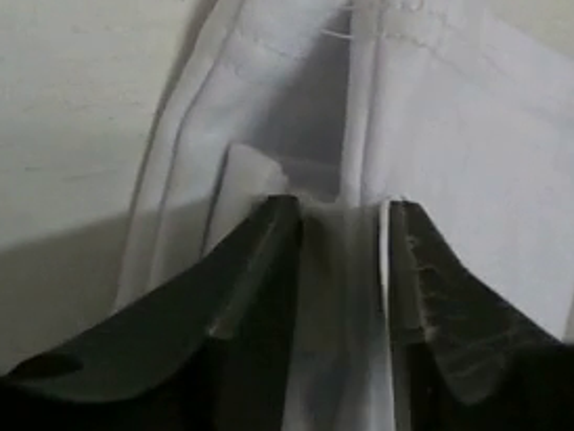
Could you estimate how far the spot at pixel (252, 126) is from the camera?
Maybe 0.159 meters.
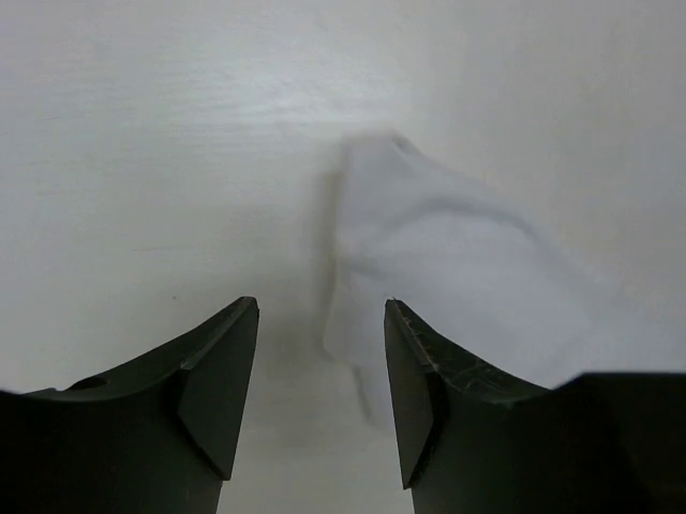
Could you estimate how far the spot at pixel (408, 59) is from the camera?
Maybe 0.233 meters.
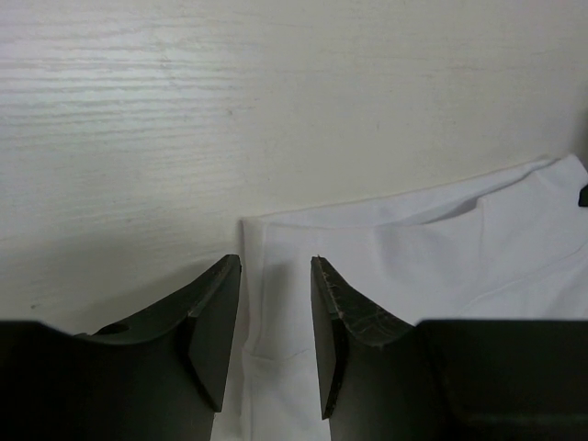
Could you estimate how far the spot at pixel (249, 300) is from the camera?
Maybe 0.186 meters.
